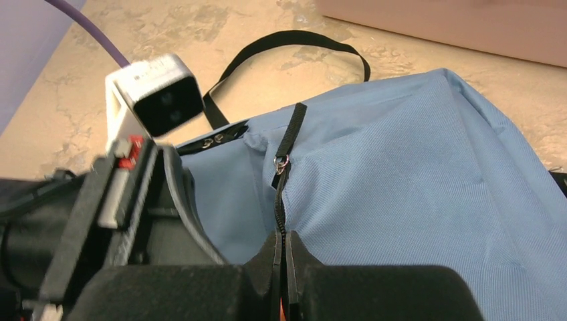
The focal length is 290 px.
**Question:** How far into the scene is the surface at (465, 159), counting from the camera? Tell me briefly.
**Answer:** Estimated at 0.204 m.

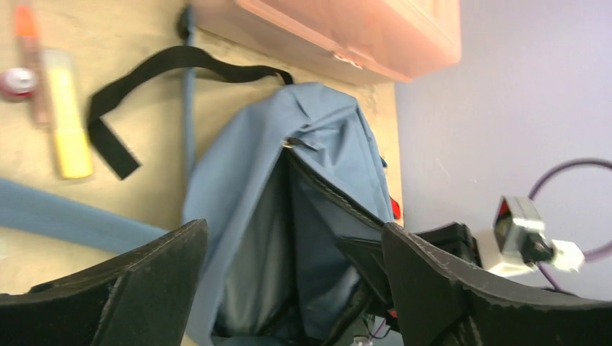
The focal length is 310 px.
**Question:** How far into the scene is the surface at (83, 201), counting from the camera? Tell me briefly.
**Answer:** Estimated at 0.303 m.

